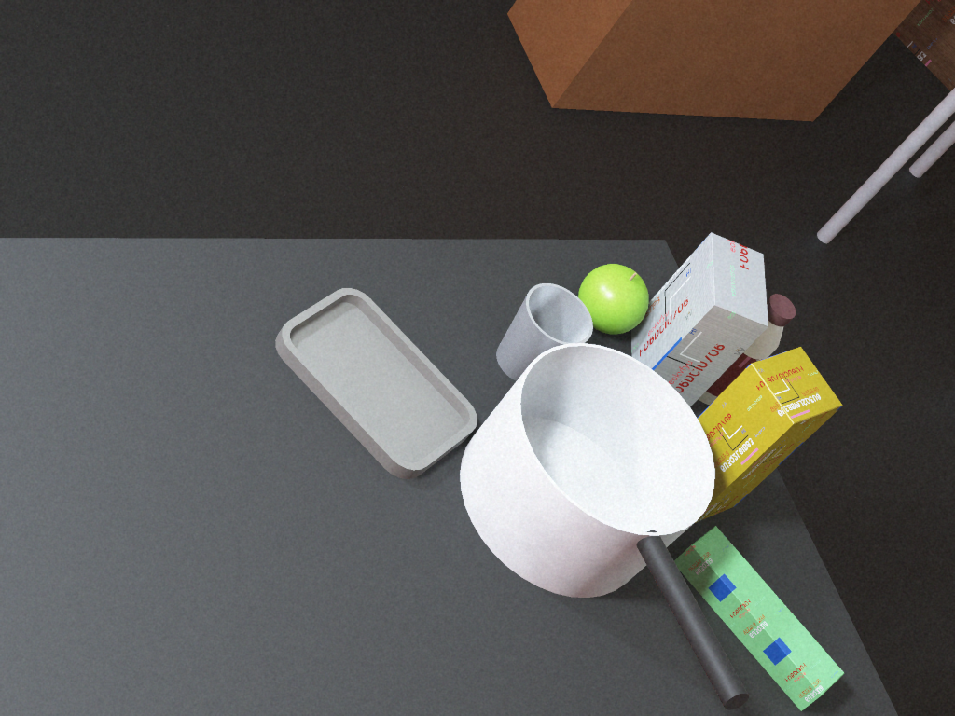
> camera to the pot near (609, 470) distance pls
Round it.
1.8 m.
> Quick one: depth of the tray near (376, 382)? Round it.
The tray near (376, 382) sits about 1.8 m away.
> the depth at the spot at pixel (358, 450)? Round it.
Around 1.7 m.
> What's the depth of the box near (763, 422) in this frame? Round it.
Estimated at 1.8 m.
